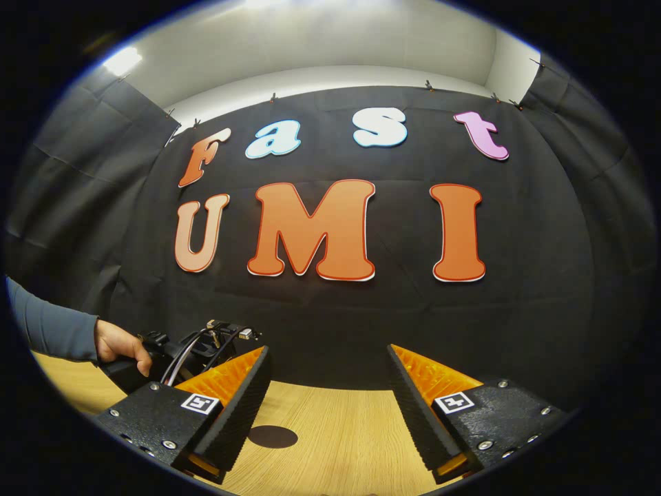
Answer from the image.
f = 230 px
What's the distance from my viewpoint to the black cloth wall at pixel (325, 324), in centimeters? 53.4 cm.
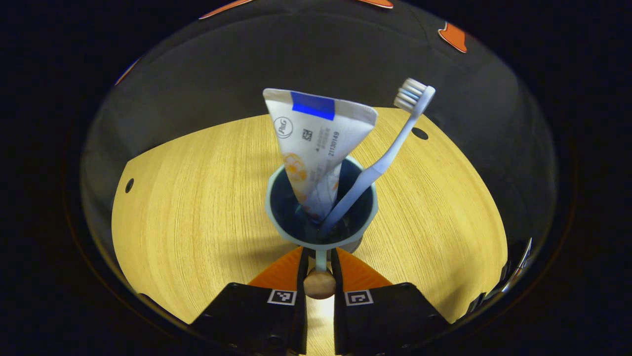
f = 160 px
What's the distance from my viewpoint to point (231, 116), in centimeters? 39.8 cm.
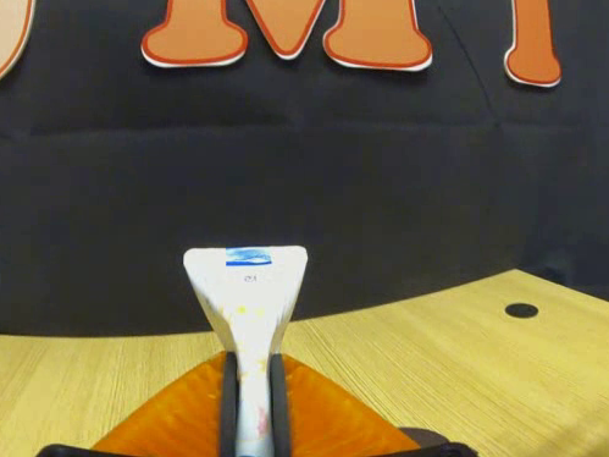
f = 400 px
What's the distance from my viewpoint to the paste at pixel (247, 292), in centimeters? 15.1 cm.
